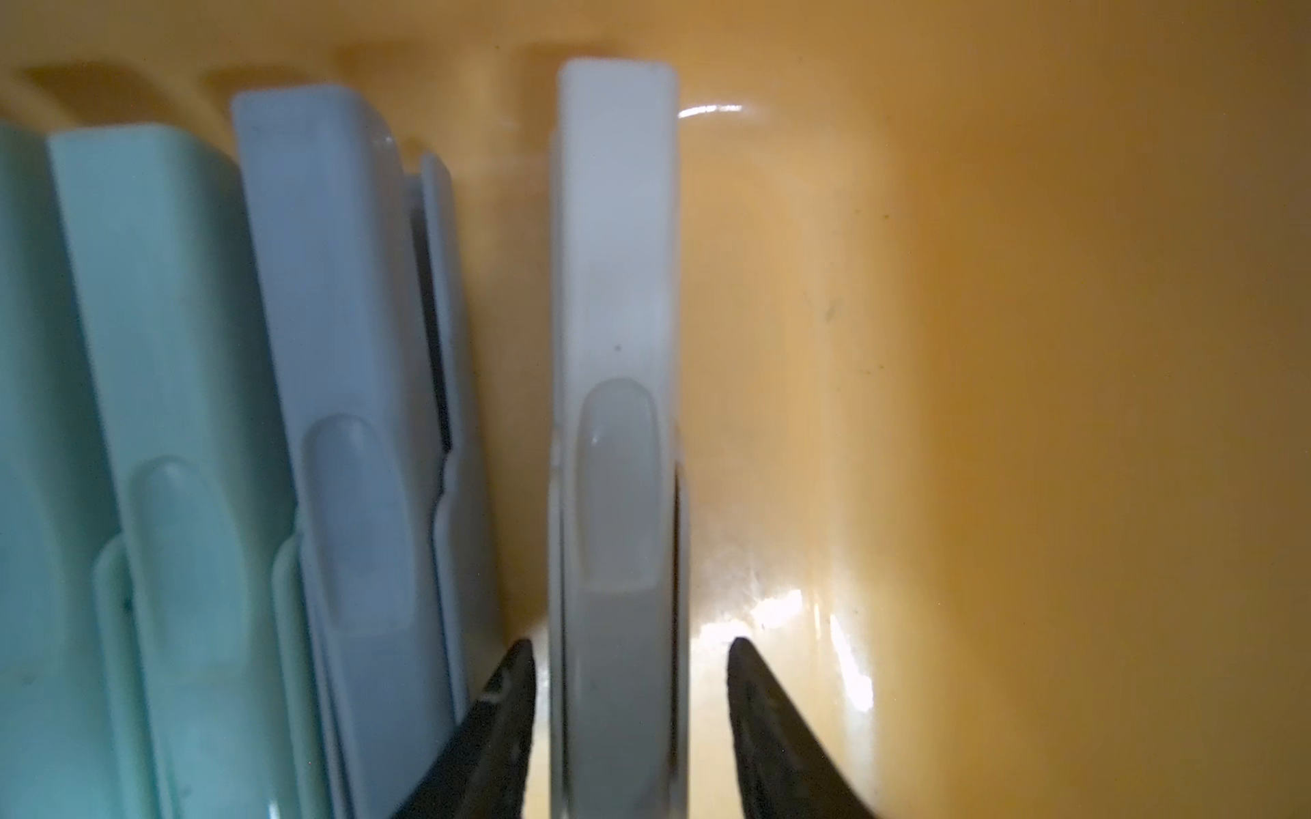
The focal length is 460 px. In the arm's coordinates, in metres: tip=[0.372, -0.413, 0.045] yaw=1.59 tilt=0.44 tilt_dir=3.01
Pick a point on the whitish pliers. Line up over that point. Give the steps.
Whitish pliers: pixel (615, 319)
Where the gripper would land: (642, 659)
Offset right in the image ≈ -0.006 m
Offset up in the image ≈ 0.063 m
Image right, in the arm's axes = (cos(yaw), sin(yaw)) = (cos(1.59), sin(1.59)) = (-0.019, 1.000)
Image up, in the arm's axes = (-sin(yaw), cos(yaw)) = (-1.000, -0.019)
Move = offset right · image right + offset up · image up = -0.006 · (-0.019, 1.000) + 0.063 · (-1.000, -0.019) = (-0.063, -0.007) m
Goal = tip + move = (0.372, -0.413) + (-0.063, -0.007) = (0.309, -0.420) m
Distance to move = √((-0.063)² + (-0.007)²) = 0.063 m
Lined up to begin with (within 0.02 m)? 0.063 ≥ 0.02, so no
